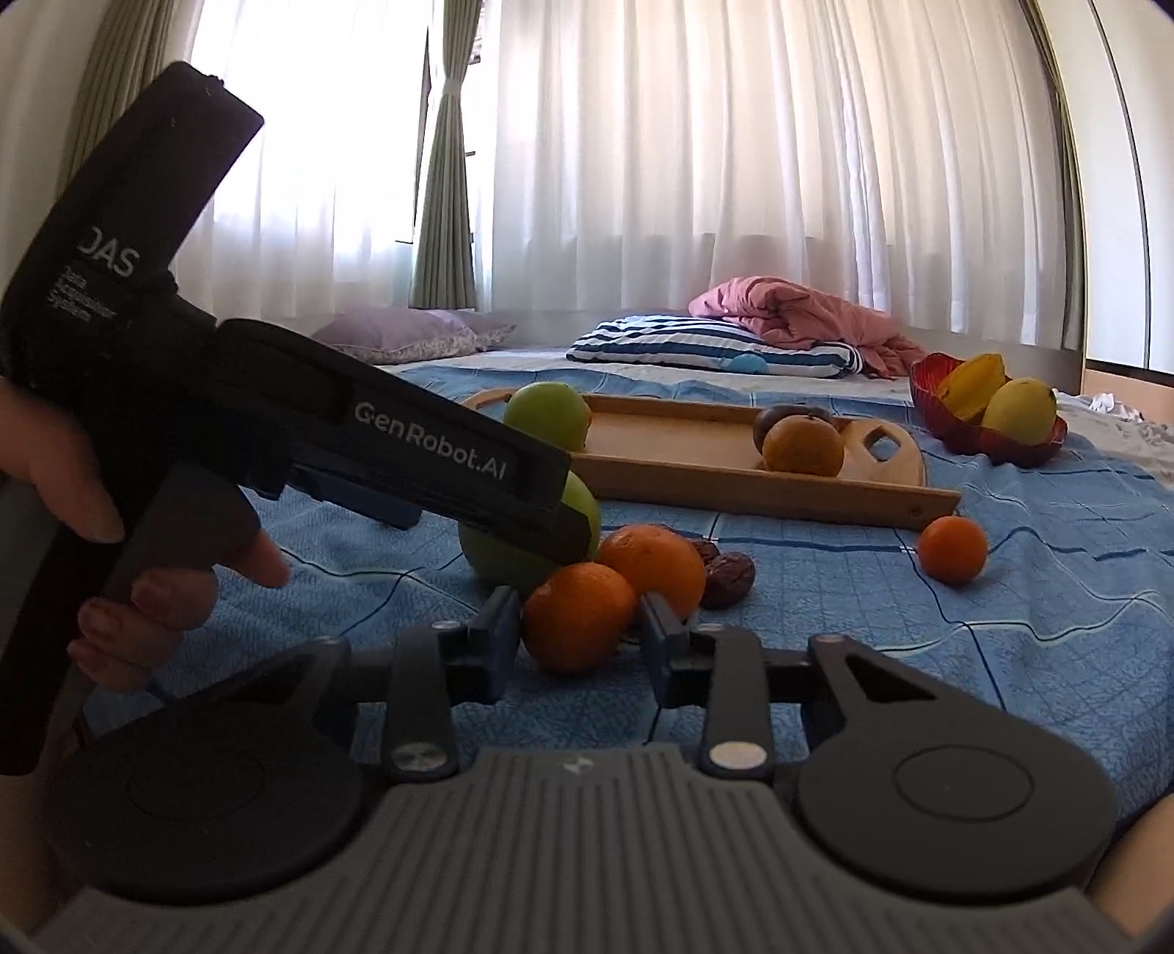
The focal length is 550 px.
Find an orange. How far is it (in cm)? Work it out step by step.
Pixel: (577, 617)
Edge pixels: (534, 657), (623, 578)
Size in the image = sqrt((623 - 534)^2 + (657 - 578)^2) = 119 px
Physical size: about 3.1 cm
Distance from the camera = focal length * physical size / size in the image = 550 * 3.1 / 119 = 14.3 cm
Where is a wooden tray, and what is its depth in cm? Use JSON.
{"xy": [731, 478], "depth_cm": 31.5}
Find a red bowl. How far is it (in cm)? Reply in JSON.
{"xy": [963, 439], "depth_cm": 47.7}
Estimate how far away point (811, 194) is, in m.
1.541
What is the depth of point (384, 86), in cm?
148.3
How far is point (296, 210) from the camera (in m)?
1.262
